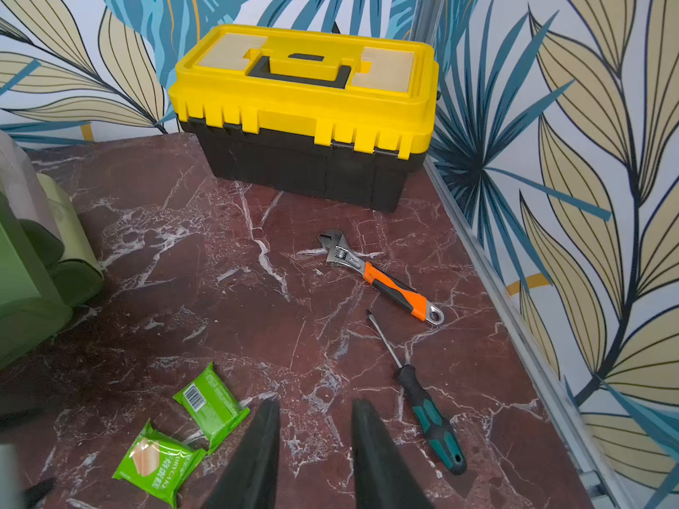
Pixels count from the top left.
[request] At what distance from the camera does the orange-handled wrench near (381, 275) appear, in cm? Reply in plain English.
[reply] The distance between the camera and the orange-handled wrench near (381, 275) comes out to 40 cm.
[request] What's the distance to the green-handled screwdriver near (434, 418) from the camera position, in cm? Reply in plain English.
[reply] Along the camera's viewing axis, the green-handled screwdriver near (434, 418) is 31 cm out.
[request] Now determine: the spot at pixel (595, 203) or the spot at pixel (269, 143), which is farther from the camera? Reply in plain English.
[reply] Seen from the camera, of the spot at pixel (595, 203) and the spot at pixel (269, 143) the further one is the spot at pixel (269, 143).
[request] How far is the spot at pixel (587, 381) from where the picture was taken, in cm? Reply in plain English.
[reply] The camera is separated from the spot at pixel (587, 381) by 37 cm.
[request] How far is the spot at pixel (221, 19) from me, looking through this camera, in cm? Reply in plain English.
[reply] The distance between the camera and the spot at pixel (221, 19) comes out to 47 cm.
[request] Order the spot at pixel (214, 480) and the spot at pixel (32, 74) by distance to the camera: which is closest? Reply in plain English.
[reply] When the spot at pixel (214, 480) and the spot at pixel (32, 74) are compared by distance to the camera, the closer is the spot at pixel (214, 480).
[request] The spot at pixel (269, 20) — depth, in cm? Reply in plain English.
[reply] The distance between the camera and the spot at pixel (269, 20) comes out to 49 cm.
